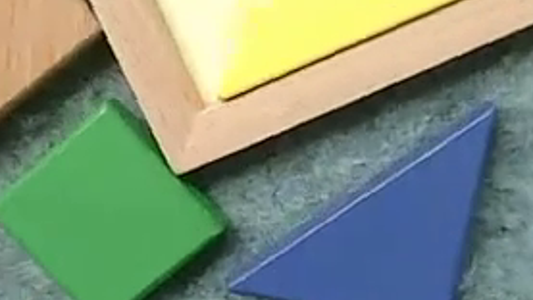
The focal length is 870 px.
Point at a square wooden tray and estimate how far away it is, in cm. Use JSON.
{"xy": [458, 12], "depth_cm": 15.9}
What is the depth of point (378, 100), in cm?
17.4
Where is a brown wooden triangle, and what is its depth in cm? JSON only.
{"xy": [25, 4], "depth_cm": 16.6}
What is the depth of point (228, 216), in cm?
18.4
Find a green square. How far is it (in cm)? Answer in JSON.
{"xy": [106, 208], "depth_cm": 17.6}
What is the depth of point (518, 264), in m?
0.180
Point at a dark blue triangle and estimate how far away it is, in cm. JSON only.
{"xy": [389, 233], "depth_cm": 17.2}
